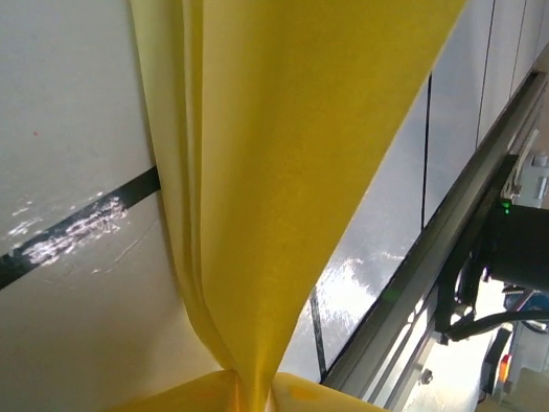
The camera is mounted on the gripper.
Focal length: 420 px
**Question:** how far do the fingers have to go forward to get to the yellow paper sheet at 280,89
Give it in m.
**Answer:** Still 0.008 m.

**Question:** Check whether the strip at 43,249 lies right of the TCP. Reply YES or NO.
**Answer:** NO.

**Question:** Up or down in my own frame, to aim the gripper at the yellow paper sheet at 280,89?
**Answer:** It's up in the gripper's frame.

